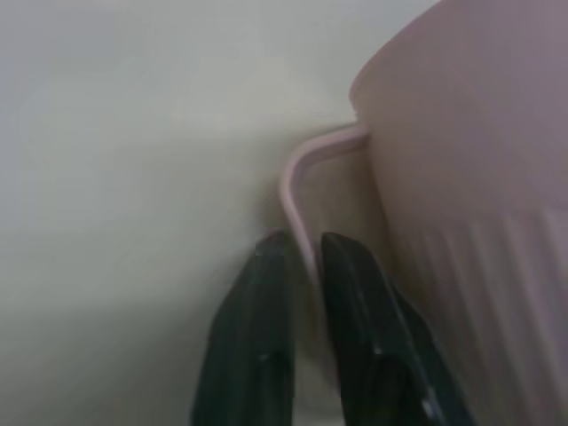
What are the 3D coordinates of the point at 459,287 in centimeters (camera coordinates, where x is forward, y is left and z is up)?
(7.4, -3.7, -1.5)

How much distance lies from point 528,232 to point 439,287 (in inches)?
0.89

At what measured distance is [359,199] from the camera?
0.347 feet

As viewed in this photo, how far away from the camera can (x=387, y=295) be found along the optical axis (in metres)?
0.07

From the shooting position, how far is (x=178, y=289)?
0.316ft

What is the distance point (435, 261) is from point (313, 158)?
4.4 cm

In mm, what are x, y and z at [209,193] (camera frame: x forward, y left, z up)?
(103, 22, 6)

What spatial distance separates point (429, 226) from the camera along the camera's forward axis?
0.261 ft

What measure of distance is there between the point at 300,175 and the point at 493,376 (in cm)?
6.7

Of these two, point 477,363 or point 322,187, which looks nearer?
point 477,363

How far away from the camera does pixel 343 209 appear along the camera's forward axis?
105 millimetres

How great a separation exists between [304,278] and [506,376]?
1.95 inches

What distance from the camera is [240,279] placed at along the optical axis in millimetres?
75

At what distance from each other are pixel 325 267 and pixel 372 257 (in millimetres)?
12

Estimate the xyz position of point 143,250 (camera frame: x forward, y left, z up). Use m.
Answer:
(0.098, 0.039, -0.010)

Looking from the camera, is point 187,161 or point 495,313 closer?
point 495,313

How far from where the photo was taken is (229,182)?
0.10m

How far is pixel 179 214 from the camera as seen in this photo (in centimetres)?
10.1

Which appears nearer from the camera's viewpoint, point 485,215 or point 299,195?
point 485,215

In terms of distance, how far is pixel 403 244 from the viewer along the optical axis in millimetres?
92

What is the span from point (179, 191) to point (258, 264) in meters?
0.04
